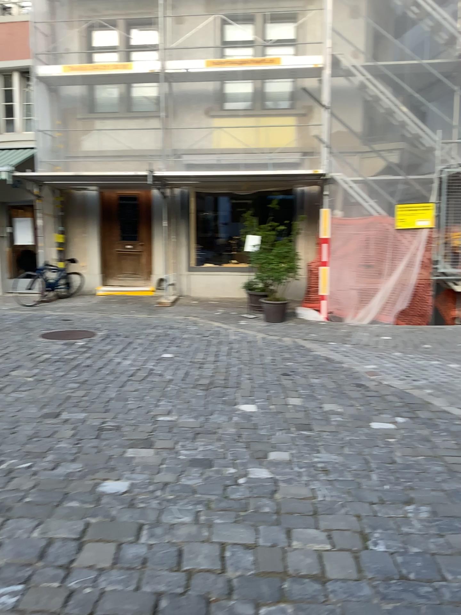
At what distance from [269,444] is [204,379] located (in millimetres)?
1644

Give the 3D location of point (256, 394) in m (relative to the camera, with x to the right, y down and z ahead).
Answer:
(0.24, 0.82, 4.48)

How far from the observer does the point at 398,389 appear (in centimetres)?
472

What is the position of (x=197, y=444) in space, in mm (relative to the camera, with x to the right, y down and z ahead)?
(-211, 928, 3287)

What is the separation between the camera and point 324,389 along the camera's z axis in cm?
468

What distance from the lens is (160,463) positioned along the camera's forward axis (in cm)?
297

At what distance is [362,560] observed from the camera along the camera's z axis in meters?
2.10

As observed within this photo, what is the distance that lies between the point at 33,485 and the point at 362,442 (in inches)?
80.1

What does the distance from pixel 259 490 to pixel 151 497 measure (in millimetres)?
559

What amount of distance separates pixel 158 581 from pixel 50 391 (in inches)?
108

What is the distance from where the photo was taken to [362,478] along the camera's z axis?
283 cm

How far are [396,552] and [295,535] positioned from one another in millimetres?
425

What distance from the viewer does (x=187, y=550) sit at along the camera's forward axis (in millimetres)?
2107

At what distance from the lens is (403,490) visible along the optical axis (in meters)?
2.69

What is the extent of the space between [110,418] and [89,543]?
160cm

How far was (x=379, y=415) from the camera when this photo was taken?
12.9ft

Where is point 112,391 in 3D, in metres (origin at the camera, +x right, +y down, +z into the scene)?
(-1.00, 0.78, 4.37)

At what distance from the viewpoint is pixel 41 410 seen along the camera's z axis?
3.86 meters
